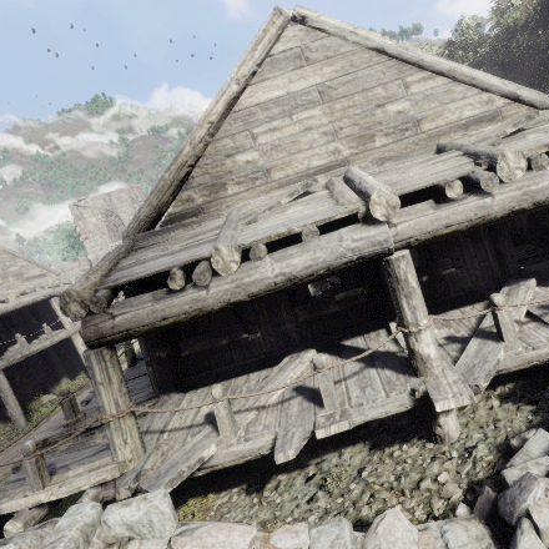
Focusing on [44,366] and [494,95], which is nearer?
[494,95]

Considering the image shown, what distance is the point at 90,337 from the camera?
232 inches

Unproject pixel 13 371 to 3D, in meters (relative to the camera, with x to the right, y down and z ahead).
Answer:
(-12.24, 4.58, 20.31)

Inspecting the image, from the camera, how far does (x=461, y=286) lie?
24.7ft

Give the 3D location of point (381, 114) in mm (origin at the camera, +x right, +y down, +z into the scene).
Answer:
(2023, -3022, 7376)

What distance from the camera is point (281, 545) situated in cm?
404

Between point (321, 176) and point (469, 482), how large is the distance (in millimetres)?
5387

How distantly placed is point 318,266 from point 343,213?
816 mm

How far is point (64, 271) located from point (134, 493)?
37335 millimetres

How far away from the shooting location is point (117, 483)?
5.78 metres

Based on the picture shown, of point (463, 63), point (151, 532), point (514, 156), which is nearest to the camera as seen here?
point (151, 532)

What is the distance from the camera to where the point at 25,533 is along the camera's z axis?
3.96m

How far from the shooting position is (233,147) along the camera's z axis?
7.79m

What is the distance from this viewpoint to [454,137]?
7.28m

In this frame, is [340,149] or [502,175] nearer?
[502,175]

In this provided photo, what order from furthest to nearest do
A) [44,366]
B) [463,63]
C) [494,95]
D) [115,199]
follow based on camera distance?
[115,199], [44,366], [463,63], [494,95]

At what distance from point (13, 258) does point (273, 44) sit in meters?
21.5

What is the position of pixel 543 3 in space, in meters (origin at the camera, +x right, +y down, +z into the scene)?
(10.44, -10.56, 14.59)

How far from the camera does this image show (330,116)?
7.48 metres

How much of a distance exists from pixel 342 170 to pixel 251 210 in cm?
185

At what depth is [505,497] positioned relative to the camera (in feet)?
12.5

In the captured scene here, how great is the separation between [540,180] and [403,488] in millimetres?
4529

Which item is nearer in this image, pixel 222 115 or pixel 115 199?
pixel 222 115
